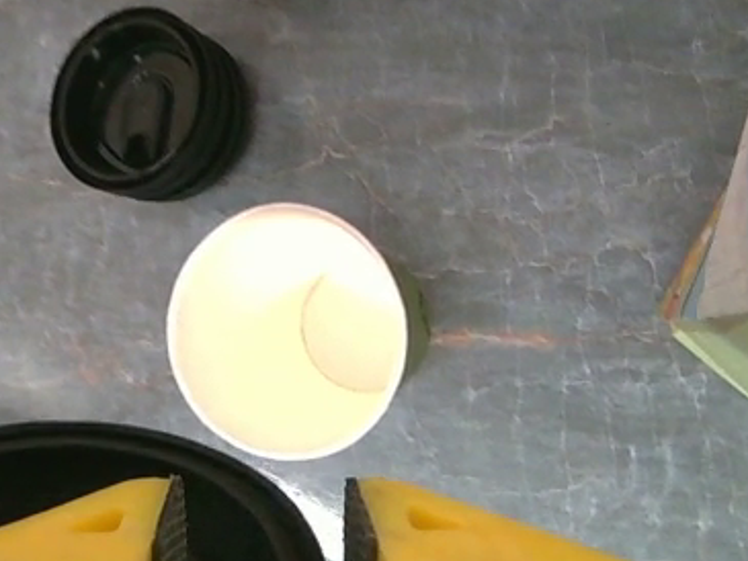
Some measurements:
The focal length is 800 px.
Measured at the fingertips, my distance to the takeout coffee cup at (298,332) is 292 mm.
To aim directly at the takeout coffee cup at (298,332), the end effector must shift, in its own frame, down.
